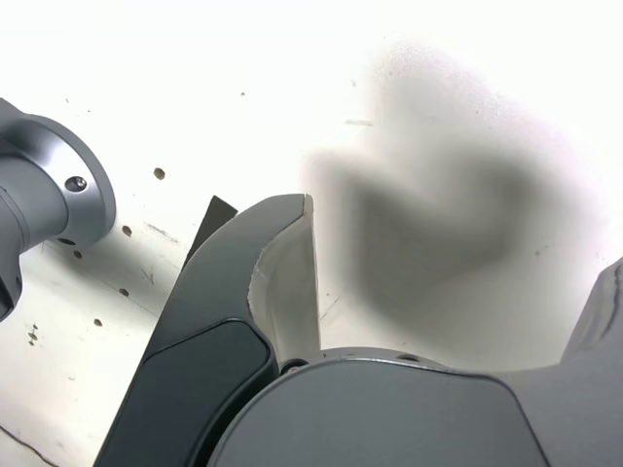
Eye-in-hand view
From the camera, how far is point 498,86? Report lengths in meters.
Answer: The camera is 0.178 m from point 498,86.
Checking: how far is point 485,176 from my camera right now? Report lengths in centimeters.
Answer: It's roughly 20.0 cm from the lens.
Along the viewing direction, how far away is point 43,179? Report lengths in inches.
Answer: Its depth is about 10.1 in.
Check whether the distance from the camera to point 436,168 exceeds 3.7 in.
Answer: Yes.
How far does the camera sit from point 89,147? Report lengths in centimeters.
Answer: It's roughly 26.8 cm from the lens.
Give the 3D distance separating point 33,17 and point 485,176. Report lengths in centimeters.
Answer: 28.3 cm
